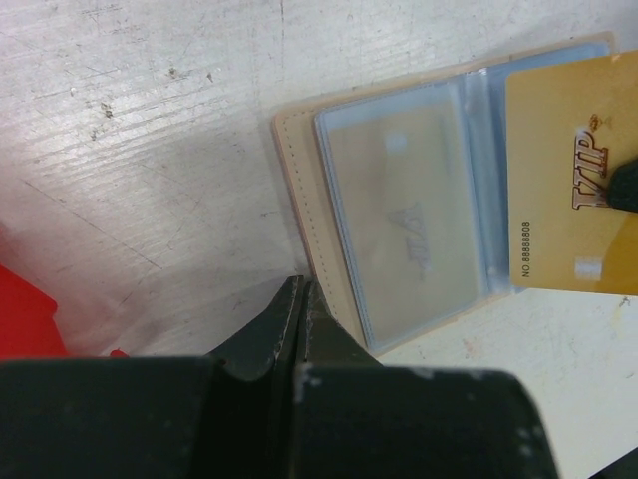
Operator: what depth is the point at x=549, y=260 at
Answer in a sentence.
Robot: Measured from the camera, the point at x=549, y=260 is 152 millimetres away.
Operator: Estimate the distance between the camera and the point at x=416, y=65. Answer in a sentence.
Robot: Relative to the camera, the point at x=416, y=65 sits at a depth of 149 millimetres.
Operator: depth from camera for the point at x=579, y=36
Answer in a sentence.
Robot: As far as I can tell, the point at x=579, y=36 is 169 millimetres from the camera.
